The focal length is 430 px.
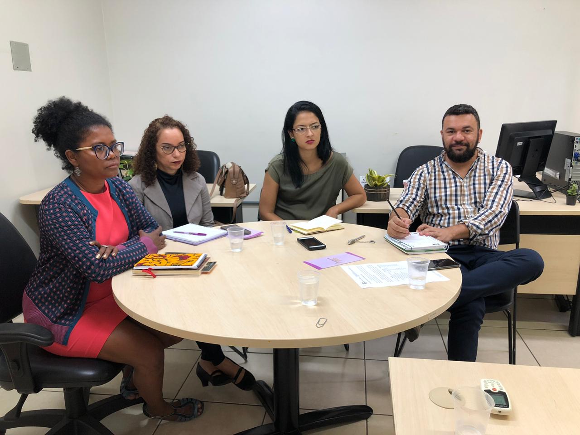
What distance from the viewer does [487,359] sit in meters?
2.46

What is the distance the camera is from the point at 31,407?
209cm

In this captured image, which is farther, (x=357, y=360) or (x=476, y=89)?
(x=476, y=89)

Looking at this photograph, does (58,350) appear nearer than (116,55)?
Yes

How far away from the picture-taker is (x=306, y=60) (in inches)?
153

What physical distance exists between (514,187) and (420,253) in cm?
172

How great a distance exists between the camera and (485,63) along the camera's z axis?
12.3 feet

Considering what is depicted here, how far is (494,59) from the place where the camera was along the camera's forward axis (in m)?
3.75

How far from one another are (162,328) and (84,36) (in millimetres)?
3418

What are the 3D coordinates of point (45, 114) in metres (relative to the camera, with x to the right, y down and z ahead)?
(-0.97, -0.41, 1.71)

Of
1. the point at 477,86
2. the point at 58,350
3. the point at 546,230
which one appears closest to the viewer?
the point at 58,350

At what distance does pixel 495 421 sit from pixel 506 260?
131cm

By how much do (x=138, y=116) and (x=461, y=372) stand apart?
387cm

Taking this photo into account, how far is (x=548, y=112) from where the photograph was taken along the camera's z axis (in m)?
3.80

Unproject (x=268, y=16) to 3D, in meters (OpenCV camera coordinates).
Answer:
(-0.19, -1.78, 3.82)

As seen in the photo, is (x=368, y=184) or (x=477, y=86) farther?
(x=477, y=86)

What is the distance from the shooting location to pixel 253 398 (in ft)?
7.00

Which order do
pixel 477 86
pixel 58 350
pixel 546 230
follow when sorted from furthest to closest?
1. pixel 477 86
2. pixel 546 230
3. pixel 58 350

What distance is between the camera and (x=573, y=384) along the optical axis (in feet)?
3.37

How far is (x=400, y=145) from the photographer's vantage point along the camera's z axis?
4.02 meters

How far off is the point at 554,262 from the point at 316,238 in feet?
5.37

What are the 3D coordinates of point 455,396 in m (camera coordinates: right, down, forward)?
(0.35, 0.37, 0.90)

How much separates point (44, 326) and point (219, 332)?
2.67 feet
